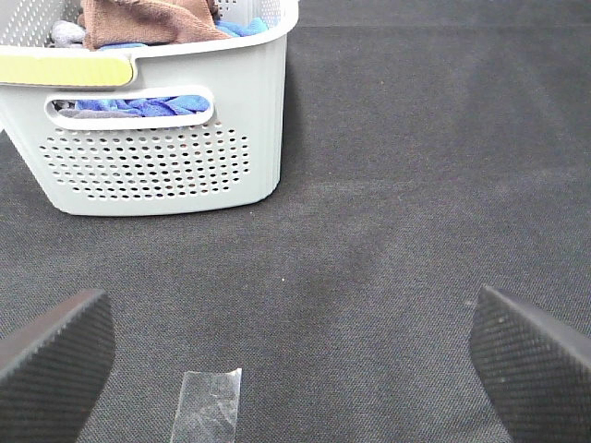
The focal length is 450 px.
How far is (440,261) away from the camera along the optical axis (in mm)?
409

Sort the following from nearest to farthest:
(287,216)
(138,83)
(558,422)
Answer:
(558,422) < (138,83) < (287,216)

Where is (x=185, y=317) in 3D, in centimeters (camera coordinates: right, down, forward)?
(-8.8, 9.5, 37.2)

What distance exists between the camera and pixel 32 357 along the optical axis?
0.280 feet

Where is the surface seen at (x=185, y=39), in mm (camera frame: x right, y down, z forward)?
(-107, -159, 450)

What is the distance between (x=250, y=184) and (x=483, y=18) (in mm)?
512

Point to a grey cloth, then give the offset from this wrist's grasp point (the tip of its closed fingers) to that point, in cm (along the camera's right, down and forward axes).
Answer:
[66, 34], offset (-24.2, -20.9, 36.8)

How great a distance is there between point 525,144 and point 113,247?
0.449 metres

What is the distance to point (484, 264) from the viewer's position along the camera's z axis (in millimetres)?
408

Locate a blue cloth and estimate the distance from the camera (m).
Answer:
(138, 105), 0.422 m

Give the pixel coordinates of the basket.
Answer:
[158, 158]

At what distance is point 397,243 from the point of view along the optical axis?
0.423 m

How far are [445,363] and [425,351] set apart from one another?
1.6cm

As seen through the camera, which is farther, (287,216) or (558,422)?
(287,216)

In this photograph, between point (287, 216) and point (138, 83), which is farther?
point (287, 216)

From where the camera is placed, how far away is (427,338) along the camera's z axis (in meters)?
0.361

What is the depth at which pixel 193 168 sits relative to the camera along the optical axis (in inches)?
15.43

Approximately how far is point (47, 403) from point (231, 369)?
268 millimetres

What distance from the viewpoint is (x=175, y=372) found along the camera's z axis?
0.343 metres

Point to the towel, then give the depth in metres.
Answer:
[152, 21], 0.454 metres

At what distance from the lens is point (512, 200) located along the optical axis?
0.459 meters
